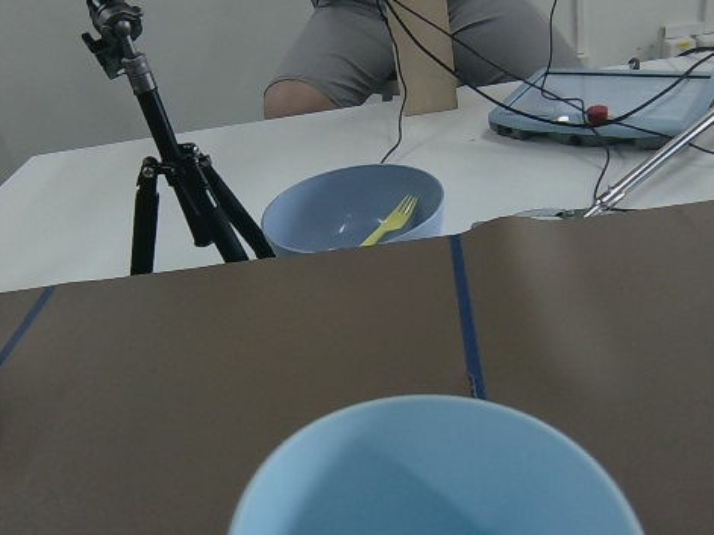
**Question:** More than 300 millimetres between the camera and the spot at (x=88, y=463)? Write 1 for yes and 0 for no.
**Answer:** 1

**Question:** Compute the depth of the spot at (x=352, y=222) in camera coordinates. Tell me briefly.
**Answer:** The camera is 819 millimetres from the spot at (x=352, y=222).

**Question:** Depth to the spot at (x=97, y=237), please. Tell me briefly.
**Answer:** Approximately 1025 millimetres.

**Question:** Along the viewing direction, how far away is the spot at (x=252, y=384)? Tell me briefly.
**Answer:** 518 millimetres from the camera.

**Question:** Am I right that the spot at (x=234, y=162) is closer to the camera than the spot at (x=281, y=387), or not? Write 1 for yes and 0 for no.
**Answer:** 0

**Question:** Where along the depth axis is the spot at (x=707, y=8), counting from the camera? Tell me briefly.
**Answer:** Its depth is about 2344 millimetres.

